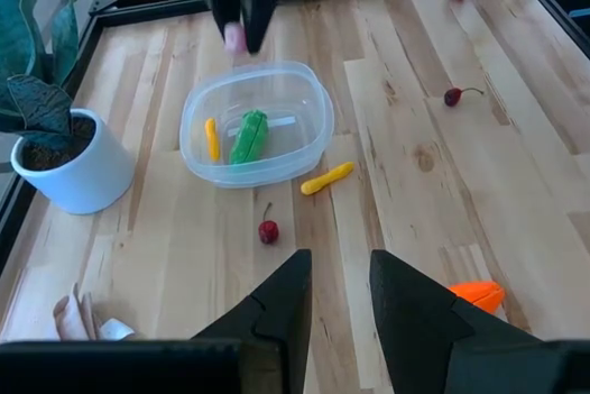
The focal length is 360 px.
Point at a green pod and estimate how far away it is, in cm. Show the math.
Position in the image: (248, 146)
Endpoints: (238, 134), (264, 143)
Size in pixels = sqrt((264 - 238)^2 + (143 - 134)^2) = 28 px
True size ≈ 3.3 cm
Distance from the camera = focal length * true size / size in pixels = 360 * 3.3 / 28 = 42.4 cm
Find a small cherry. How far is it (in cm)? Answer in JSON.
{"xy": [452, 95], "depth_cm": 44.8}
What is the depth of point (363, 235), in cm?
36.8
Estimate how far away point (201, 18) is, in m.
0.638
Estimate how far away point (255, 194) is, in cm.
41.1
